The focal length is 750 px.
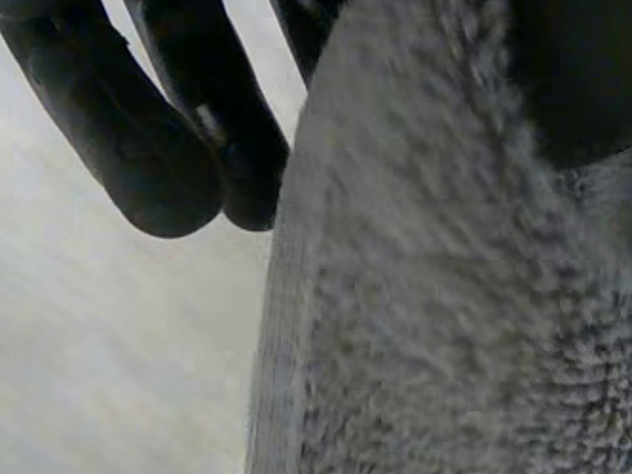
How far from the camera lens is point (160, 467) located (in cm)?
56.2

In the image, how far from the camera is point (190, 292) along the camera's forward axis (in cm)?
60.5

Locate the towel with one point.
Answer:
(492,421)

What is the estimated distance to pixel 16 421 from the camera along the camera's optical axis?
1.860 ft

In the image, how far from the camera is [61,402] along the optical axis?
0.57 m

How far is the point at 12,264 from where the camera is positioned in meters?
0.60

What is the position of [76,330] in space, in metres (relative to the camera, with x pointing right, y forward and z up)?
(-0.182, 0.589, -0.072)

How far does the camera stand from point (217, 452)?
56.7cm

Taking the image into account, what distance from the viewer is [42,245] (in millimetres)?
607

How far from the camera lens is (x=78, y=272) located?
0.60 metres
